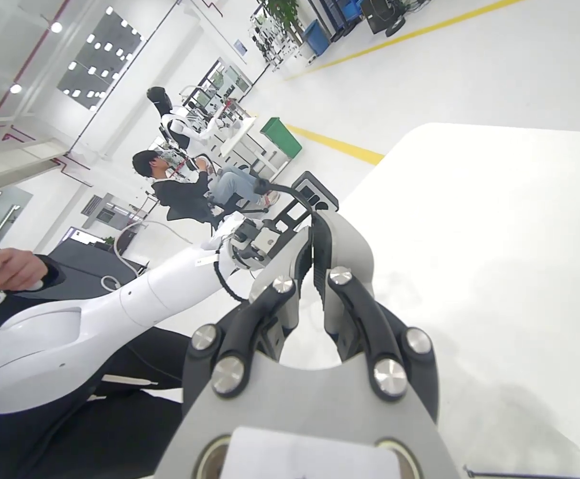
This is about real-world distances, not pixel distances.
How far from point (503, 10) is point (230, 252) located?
255.8cm

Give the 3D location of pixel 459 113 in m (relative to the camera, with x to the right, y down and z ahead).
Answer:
(1.051, -0.781, 1.165)

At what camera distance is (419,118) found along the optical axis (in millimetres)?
1386

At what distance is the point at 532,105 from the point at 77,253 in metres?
5.417

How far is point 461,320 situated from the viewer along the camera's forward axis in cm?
24.5

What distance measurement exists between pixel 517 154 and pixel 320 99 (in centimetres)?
328.1

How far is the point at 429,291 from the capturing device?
0.283 m

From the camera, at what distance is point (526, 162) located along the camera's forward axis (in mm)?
266

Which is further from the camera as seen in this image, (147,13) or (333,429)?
(147,13)

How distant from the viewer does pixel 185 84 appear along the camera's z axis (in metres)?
5.416

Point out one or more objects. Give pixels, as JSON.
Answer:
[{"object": "zip tie", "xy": [293, 194]}]

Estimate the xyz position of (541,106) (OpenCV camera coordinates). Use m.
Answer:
(1.202, -0.633, 0.853)

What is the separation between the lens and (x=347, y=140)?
1.910 m

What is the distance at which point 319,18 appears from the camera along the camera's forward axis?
3817 millimetres

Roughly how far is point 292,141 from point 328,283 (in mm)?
2668

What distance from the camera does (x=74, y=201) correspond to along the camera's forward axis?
5.470 metres

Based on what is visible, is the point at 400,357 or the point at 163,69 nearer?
the point at 400,357

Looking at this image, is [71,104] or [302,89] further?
[71,104]
